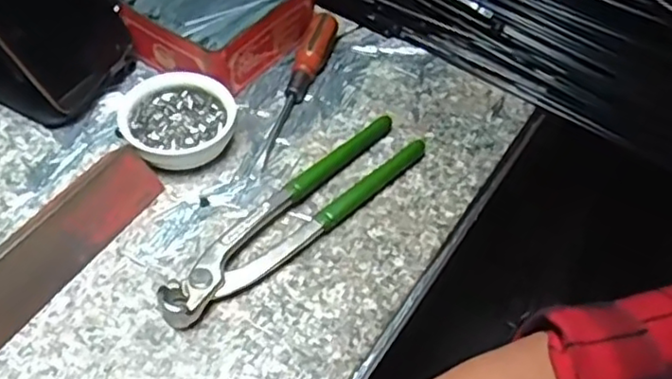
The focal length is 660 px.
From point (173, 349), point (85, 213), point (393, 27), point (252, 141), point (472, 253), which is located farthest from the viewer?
point (472, 253)

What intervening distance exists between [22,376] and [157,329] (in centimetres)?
7.0

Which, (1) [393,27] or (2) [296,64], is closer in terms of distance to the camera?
(2) [296,64]

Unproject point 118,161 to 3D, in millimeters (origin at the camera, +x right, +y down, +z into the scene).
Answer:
(-133, -17, 402)

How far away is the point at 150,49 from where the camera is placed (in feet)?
1.547

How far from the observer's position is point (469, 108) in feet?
1.596

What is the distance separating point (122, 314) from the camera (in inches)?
14.23

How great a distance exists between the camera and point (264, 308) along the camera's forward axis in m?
0.370

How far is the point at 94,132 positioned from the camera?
444 mm

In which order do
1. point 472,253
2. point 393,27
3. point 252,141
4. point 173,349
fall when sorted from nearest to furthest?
point 173,349 < point 252,141 < point 393,27 < point 472,253

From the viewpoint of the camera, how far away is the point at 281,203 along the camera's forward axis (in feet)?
1.325

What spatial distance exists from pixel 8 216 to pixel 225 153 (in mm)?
137

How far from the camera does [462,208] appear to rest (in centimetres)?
42.6

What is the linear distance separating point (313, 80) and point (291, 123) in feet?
0.142

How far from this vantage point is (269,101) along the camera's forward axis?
1.554 feet

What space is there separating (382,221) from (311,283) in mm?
64

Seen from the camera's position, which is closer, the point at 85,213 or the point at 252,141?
the point at 85,213

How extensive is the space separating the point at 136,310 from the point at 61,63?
7.13 inches

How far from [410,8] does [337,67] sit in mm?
84

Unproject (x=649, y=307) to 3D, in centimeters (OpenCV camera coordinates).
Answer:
(15.9, 6.0, 33.2)

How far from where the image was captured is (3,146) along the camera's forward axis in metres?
0.433

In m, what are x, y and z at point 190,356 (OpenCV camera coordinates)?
(-0.077, 0.089, 0.348)

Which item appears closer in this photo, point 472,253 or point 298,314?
point 298,314
